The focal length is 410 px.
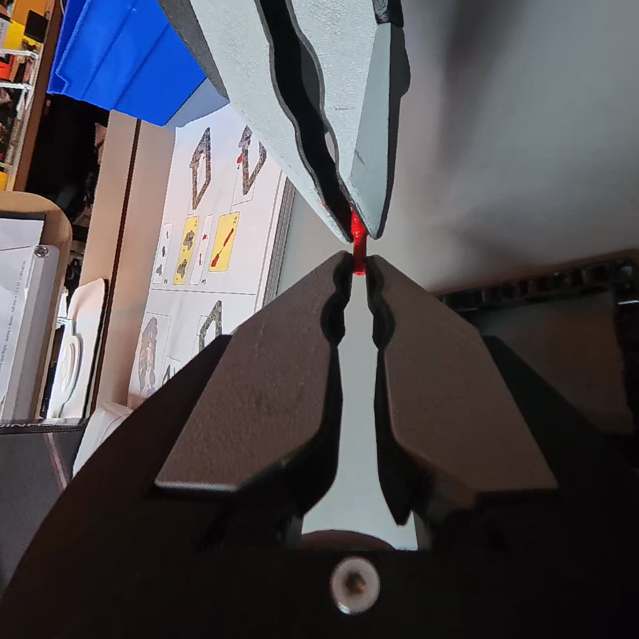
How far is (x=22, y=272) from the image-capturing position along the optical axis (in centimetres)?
44.9

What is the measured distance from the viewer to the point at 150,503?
0.067 meters

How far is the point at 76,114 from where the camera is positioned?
6.332 ft

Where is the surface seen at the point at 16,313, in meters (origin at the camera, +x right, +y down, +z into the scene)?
(-0.290, -0.010, 0.439)

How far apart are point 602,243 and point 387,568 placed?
116mm

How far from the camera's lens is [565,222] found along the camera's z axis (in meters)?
0.127

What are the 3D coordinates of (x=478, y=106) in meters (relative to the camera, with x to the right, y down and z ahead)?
(0.066, -0.088, 0.158)

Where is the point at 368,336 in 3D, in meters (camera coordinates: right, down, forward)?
(0.024, 0.007, 0.188)

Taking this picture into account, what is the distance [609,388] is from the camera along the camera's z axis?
112 millimetres

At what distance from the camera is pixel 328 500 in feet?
0.629

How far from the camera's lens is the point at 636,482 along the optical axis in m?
0.062

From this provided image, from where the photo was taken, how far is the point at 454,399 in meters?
0.078

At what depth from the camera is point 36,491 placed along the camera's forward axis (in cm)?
35.2
